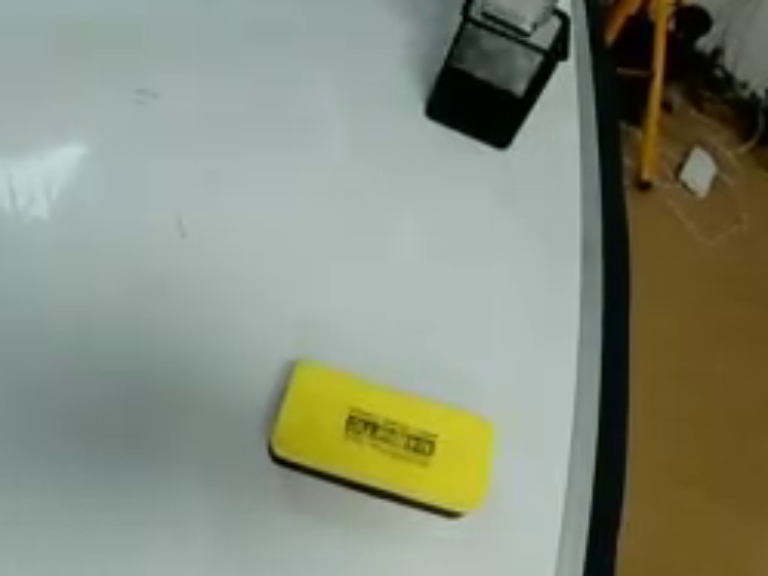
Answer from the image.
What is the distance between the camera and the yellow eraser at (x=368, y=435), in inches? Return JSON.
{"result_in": 12.2}
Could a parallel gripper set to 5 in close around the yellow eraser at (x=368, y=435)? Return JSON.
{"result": true}
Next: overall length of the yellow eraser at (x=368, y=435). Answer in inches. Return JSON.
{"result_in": 4.2}
